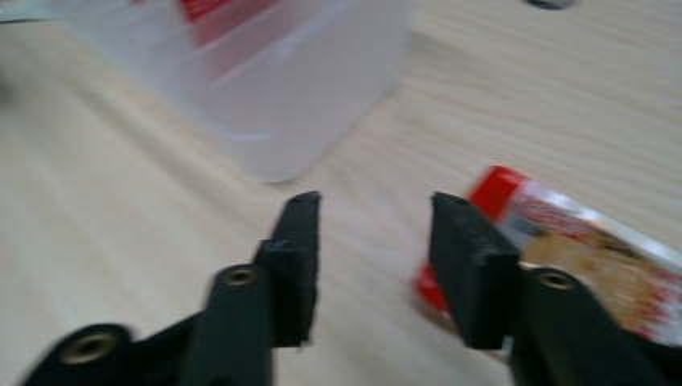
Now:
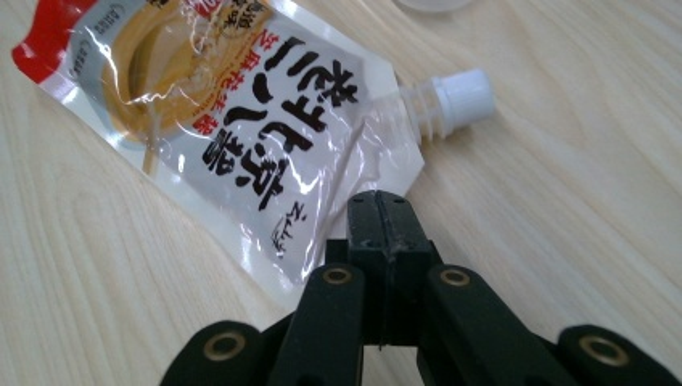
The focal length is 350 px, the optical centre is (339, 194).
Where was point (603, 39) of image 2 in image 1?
[394, 173]
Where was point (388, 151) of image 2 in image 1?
hidden
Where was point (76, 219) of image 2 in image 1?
out of view
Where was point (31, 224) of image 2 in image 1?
out of view
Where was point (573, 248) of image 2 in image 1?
[407, 325]
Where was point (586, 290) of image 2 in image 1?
[422, 354]
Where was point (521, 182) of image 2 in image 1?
[363, 285]
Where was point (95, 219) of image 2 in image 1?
out of view
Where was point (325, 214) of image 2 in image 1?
hidden
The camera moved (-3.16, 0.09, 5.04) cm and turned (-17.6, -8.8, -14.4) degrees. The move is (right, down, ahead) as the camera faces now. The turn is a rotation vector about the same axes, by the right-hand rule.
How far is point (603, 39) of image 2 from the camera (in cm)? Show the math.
In image 1: (394, 173)
Lens distortion: small
With the camera's turn undone = (394, 173) rotated by (17.6, 8.8, 14.4) degrees = (475, 81)
Shift in x = 475 - 603 = -128 px
Pixels from centre = 475 - 339 = 136 px
Depth = (focal length * move right - pixels from centre * move ahead) / shift = (350 * (-3.16) - 136 * 5.04) / (-128) = (-1106 - 685.44) / (-128) = -1791.44 / (-128) = 14.0 cm
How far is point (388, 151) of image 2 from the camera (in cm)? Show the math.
In image 1: hidden, so can't triangulate
Estimated depth ≈ 10.9 cm
